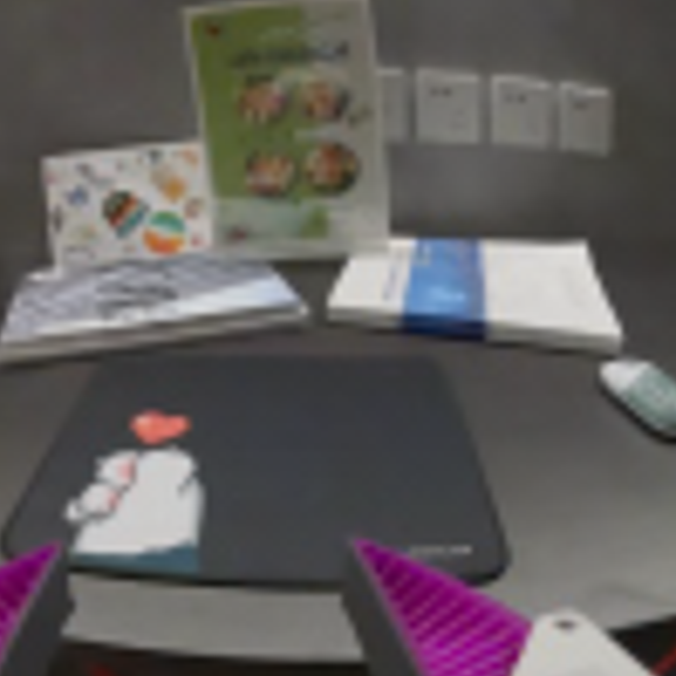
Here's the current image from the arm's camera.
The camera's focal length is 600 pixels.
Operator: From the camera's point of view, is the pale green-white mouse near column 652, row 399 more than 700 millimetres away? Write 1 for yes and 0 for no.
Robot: 0
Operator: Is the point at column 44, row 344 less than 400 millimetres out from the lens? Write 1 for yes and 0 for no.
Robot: 0
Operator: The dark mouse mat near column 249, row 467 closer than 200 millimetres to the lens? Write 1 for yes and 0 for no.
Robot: 0
